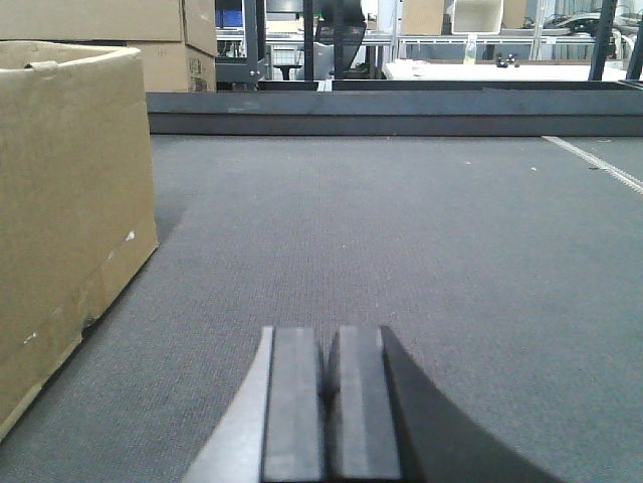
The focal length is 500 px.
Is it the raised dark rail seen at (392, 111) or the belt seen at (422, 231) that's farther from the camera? raised dark rail
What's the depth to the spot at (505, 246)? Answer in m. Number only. 0.507
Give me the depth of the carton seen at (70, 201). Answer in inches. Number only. 13.1
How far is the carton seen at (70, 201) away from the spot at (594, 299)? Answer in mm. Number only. 410
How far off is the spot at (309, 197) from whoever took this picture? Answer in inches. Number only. 25.1
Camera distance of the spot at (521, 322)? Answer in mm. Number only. 387
